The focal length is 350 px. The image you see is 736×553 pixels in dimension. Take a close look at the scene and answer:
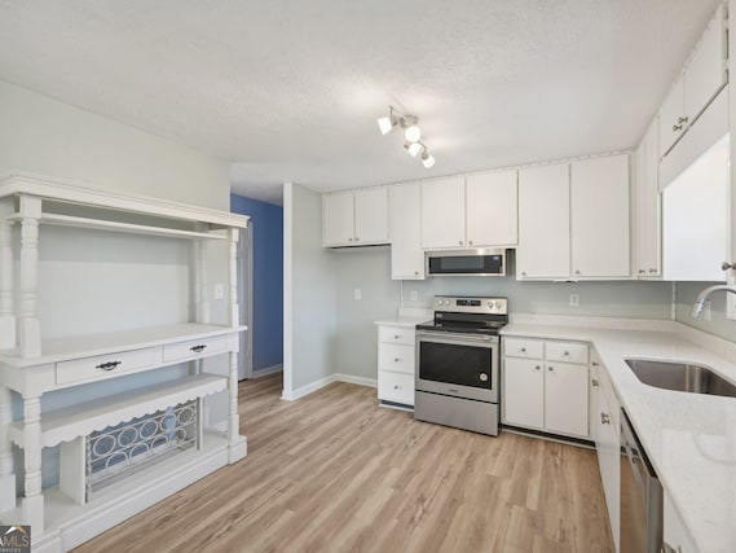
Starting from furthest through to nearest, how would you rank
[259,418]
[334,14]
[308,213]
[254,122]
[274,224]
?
[274,224] > [308,213] > [259,418] > [254,122] > [334,14]

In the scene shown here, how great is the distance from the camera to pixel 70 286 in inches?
81.7

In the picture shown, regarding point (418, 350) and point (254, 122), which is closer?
point (254, 122)

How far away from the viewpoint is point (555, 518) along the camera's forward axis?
6.45 ft

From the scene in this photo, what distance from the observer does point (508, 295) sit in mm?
3533

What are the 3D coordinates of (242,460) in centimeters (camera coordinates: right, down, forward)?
(-93, 136, 256)

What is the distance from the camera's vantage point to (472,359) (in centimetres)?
305

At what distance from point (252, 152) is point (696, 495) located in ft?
10.2

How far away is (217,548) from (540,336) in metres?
2.56

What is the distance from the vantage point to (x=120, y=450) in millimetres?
2121

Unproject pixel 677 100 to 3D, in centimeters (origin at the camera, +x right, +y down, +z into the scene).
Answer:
(153, -87, 175)

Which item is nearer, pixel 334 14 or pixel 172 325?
pixel 334 14

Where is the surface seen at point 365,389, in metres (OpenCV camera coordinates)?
(-0.03, 1.35, 4.19)

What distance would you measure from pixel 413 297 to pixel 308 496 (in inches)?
93.2

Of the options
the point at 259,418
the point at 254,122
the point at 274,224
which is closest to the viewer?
the point at 254,122

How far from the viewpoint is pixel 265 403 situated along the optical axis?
370 cm

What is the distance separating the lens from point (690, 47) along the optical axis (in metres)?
1.55

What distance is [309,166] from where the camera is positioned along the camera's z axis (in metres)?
3.27

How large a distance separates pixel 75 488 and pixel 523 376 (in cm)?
309

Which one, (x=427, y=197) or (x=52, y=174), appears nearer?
(x=52, y=174)

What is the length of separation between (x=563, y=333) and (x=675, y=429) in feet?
6.29

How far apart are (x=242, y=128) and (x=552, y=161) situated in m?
2.58

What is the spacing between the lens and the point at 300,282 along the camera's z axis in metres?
3.92
